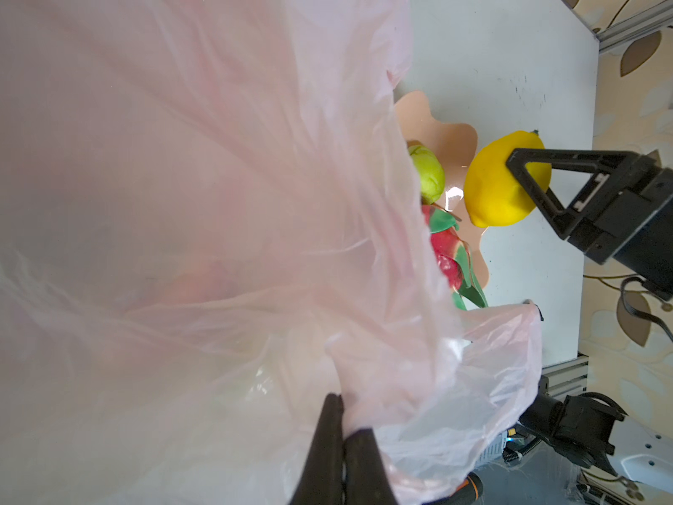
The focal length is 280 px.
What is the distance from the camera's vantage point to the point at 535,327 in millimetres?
168

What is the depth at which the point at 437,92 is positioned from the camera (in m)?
0.398

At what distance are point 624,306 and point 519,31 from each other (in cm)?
60.1

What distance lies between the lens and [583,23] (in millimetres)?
621

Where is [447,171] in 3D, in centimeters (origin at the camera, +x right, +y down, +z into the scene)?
(14.6, -9.9, 36.2)

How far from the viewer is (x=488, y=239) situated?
465mm

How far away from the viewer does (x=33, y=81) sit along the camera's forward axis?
8.22 inches

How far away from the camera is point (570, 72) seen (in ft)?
1.898

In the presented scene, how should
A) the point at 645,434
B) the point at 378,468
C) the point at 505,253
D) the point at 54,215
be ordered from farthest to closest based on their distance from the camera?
the point at 505,253 > the point at 645,434 > the point at 54,215 > the point at 378,468

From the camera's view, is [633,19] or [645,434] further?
[633,19]

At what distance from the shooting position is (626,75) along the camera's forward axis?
646mm

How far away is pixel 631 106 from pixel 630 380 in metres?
0.592

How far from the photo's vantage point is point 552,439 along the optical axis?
1.363 feet

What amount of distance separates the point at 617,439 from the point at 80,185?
0.641 meters

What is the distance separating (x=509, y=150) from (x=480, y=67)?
0.951 ft

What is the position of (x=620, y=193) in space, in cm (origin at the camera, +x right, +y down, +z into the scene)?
(18.4, -3.6, 17.5)

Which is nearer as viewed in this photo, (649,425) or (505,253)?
(505,253)
